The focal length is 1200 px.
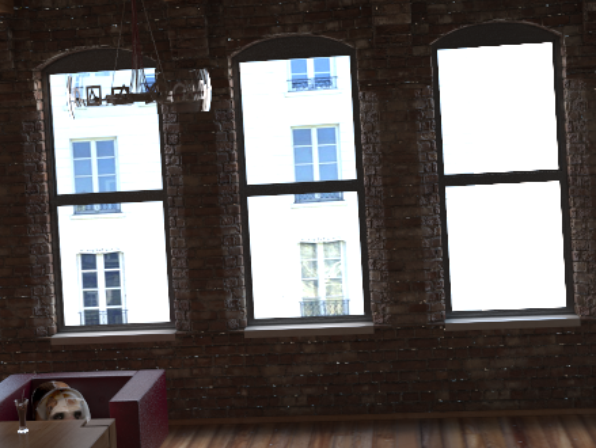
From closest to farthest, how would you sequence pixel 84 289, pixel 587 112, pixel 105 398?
pixel 105 398, pixel 587 112, pixel 84 289

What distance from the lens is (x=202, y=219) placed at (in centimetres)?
889

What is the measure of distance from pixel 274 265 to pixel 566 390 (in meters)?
2.28

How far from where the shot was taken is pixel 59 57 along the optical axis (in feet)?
29.3

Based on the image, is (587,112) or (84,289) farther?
(84,289)

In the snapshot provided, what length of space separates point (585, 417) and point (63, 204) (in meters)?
4.13

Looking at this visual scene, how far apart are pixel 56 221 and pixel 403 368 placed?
2.83 metres

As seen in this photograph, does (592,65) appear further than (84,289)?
No

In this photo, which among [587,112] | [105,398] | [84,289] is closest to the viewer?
[105,398]

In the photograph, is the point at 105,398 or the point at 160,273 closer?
the point at 105,398

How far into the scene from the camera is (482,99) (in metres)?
8.83

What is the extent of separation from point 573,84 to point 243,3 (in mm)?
2436

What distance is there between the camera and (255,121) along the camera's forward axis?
8.98 metres

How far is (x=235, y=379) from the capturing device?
8.99m

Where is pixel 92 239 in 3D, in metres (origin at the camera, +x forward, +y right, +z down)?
(9.15, -1.56, 0.12)

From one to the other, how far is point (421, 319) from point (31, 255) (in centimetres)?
294

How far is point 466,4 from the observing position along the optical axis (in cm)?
853

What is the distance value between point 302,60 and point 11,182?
2.37 m

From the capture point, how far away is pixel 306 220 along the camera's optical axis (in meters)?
9.00

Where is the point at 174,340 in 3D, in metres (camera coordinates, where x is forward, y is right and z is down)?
(8.99, -0.92, 0.86)

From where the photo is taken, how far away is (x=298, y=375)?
895 cm

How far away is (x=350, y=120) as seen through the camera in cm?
892

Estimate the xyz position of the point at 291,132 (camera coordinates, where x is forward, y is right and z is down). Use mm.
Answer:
(8966, -52, -686)
